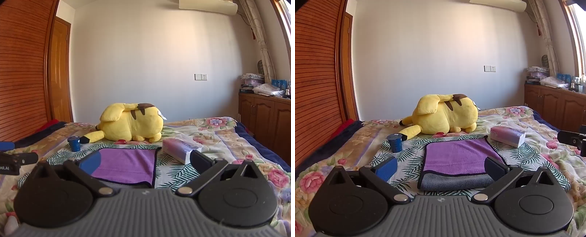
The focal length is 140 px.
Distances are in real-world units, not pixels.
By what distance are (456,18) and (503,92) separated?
48.83 inches

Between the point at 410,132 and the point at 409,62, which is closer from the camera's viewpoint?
the point at 410,132

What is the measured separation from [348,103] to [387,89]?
0.584 meters

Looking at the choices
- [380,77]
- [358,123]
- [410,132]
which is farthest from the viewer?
[380,77]

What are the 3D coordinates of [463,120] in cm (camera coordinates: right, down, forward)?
(12.2, -3.6, 76.2)

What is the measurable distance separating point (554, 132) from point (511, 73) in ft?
4.341

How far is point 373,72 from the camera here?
158.7 centimetres

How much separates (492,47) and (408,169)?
182.8 centimetres

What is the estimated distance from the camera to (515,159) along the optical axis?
438 mm

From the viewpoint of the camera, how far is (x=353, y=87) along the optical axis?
1580mm

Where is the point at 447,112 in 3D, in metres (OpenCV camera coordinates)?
(0.030, -0.078, 0.762)

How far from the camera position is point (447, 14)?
1.360 m

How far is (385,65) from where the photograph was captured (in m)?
1.567

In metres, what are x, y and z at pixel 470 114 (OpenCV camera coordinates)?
(0.161, -0.064, 0.757)

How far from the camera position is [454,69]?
64.44 inches

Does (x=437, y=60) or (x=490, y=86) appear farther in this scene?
(x=490, y=86)

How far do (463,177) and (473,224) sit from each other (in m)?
0.343

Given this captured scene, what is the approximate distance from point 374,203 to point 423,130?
2.255 ft

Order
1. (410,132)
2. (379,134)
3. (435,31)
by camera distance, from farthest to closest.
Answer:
(435,31)
(379,134)
(410,132)

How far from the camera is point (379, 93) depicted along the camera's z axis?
5.555 ft

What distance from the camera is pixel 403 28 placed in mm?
1403

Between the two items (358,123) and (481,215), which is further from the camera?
(358,123)

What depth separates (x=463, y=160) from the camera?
46.5cm
